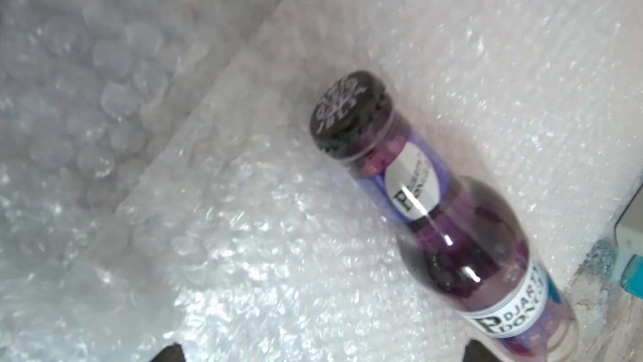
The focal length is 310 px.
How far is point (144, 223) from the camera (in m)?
0.11
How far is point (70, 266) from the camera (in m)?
0.10
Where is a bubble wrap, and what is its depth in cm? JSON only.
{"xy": [518, 14], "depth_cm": 15.6}
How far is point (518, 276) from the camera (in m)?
0.14
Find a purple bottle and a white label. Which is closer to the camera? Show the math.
Purple bottle: pixel (463, 241), depth ≈ 12.4 cm
White label: pixel (515, 314), depth ≈ 14.5 cm
Depths: 12.4 < 14.5
Closer to the camera: purple bottle
